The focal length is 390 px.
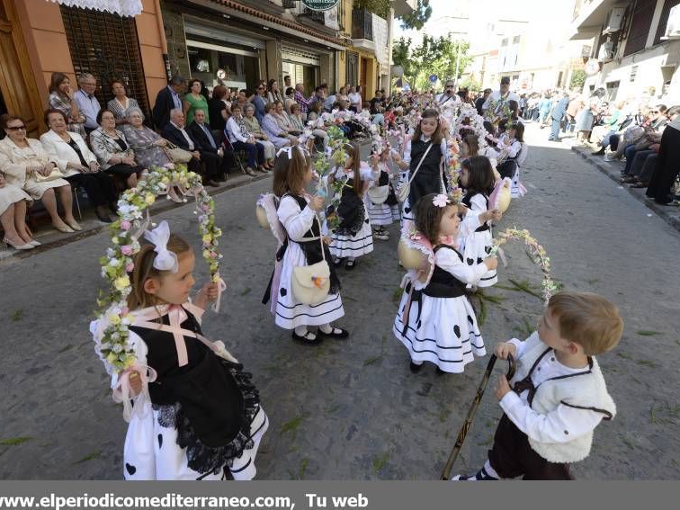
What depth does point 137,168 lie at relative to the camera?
21.8 feet

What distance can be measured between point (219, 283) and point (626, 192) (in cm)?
1023

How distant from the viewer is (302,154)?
9.65 feet

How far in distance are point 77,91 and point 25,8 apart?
142cm

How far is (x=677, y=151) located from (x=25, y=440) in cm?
988

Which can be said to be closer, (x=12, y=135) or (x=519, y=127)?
(x=12, y=135)

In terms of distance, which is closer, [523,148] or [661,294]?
[661,294]

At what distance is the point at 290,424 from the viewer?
8.60 ft

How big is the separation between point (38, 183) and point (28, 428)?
4.10m

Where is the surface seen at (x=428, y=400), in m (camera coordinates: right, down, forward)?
(0.65, 1.07, 2.84)

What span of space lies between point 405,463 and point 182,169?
2.12 m

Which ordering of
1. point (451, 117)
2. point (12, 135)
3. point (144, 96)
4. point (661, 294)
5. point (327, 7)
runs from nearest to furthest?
1. point (661, 294)
2. point (12, 135)
3. point (451, 117)
4. point (144, 96)
5. point (327, 7)

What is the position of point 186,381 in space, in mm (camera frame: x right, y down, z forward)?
(-708, 586, 1788)

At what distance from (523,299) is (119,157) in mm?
6395

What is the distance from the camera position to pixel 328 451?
95.1 inches

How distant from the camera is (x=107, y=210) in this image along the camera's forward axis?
20.8ft

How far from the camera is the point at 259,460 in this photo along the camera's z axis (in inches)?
92.5

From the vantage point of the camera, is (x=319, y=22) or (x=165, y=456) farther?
(x=319, y=22)

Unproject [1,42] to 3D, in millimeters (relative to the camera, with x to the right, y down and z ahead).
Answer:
(-5576, -3495, 6369)

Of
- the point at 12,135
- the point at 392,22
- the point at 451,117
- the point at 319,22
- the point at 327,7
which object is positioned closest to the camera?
the point at 12,135

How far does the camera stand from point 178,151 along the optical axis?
749 cm

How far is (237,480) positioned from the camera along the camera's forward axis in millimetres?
2001

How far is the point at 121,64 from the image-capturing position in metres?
8.09
